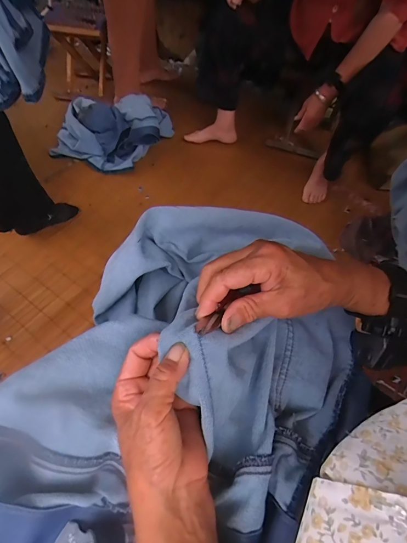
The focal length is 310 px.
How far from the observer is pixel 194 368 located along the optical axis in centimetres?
23.5

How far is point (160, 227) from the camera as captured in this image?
0.35 m

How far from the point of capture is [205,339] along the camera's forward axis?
23.9 centimetres

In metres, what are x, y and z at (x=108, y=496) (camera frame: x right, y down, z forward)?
(-0.070, 0.166, 0.232)

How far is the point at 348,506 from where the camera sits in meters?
0.18

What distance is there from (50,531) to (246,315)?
209mm

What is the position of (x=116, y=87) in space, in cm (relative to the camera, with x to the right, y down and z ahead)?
(-35.7, -75.0, 128.0)

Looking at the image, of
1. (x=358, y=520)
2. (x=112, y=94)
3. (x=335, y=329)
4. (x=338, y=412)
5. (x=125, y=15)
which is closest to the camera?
(x=358, y=520)

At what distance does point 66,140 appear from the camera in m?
1.17

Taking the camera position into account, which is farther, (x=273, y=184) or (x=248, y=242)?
(x=273, y=184)

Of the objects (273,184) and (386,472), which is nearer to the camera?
(386,472)

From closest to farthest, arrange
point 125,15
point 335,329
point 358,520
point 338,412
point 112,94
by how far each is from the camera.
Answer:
point 358,520 → point 338,412 → point 335,329 → point 125,15 → point 112,94

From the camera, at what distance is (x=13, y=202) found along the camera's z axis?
2.974 feet

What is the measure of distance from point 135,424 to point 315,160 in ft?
3.95

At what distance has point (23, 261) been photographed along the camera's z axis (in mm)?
964

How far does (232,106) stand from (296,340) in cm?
102.6

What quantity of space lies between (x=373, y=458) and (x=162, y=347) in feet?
0.52

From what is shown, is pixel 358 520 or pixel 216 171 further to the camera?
pixel 216 171

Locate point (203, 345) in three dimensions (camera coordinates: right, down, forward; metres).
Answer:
(0.000, 0.056, 0.237)

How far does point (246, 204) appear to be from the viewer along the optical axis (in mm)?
1254

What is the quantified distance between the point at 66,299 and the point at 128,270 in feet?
2.09

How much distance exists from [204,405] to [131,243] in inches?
7.27

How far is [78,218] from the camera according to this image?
1.06 metres
